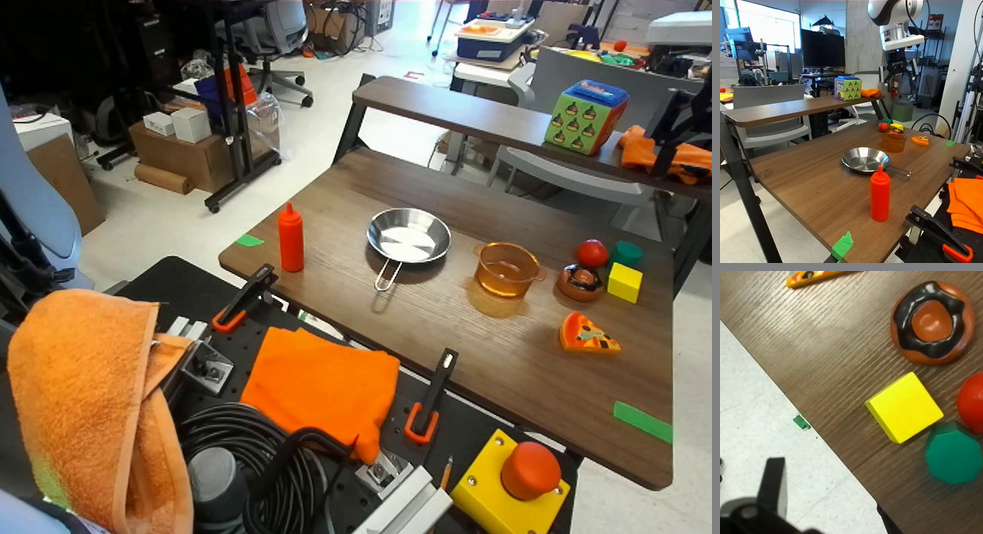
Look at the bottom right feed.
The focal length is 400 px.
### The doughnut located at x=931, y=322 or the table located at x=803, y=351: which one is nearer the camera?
The doughnut.

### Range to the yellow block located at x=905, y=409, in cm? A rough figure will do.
Approximately 30 centimetres.

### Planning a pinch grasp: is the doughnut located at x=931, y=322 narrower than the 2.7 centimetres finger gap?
Nope.

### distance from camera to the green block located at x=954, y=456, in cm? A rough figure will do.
Approximately 28 centimetres.

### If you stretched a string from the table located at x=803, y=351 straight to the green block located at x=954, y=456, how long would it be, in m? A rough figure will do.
Approximately 0.15 metres.

